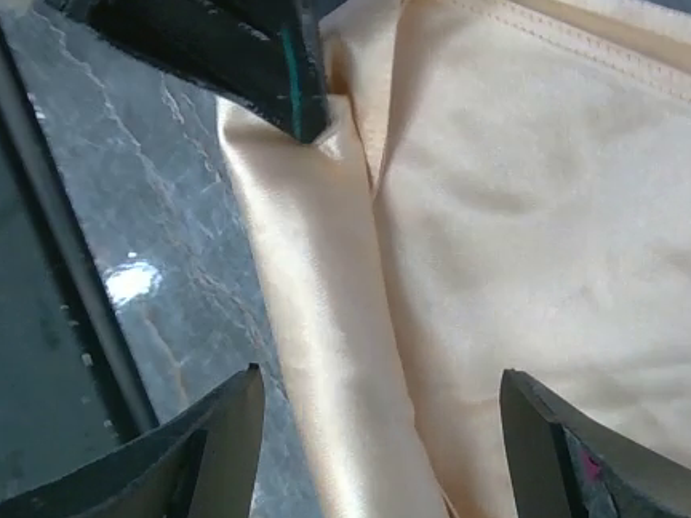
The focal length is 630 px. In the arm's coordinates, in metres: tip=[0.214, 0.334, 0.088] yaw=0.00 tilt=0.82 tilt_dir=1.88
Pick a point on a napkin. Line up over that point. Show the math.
Napkin: pixel (615, 234)
Where the gripper would land: (452, 337)
Offset right in the picture ≈ 0.054 m
Offset up in the picture ≈ 0.036 m
Picture right, in the arm's axes = (cos(yaw), sin(yaw)) = (cos(0.00), sin(0.00)) = (1.000, 0.000)
Picture up, in the arm's axes = (-sin(yaw), cos(yaw)) = (0.000, 1.000)
Move = offset right × picture right + offset up × picture up = 0.054 × (1.000, 0.000) + 0.036 × (0.000, 1.000) = (0.054, 0.036) m
Target = tip + move = (0.214, 0.334) + (0.054, 0.036) = (0.268, 0.370) m
Distance to move = √(0.054² + 0.036²) = 0.065 m
Lined up to begin with (within 0.02 m)? 0.065 ≥ 0.02, so no
